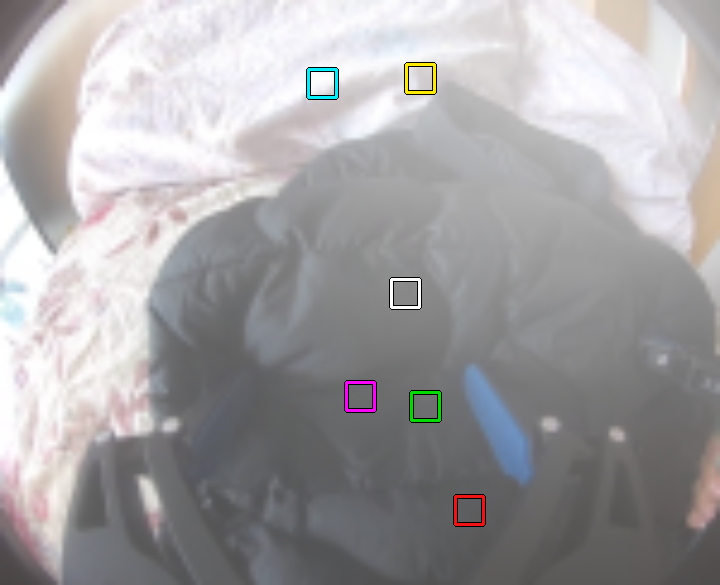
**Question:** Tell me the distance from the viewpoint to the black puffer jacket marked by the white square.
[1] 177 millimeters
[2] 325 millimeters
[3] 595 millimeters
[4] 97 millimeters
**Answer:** [4] 97 millimeters

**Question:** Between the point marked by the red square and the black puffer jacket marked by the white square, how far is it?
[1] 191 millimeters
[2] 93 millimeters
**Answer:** [2] 93 millimeters

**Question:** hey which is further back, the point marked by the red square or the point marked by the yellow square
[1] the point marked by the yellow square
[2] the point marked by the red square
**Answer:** [1] the point marked by the yellow square

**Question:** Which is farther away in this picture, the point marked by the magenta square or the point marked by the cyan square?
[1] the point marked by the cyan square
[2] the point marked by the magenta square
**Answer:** [1] the point marked by the cyan square

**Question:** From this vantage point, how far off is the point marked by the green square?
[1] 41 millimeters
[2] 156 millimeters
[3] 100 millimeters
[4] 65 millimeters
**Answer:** [3] 100 millimeters

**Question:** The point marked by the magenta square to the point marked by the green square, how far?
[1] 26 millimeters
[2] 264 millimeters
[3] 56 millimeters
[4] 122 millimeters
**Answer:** [1] 26 millimeters

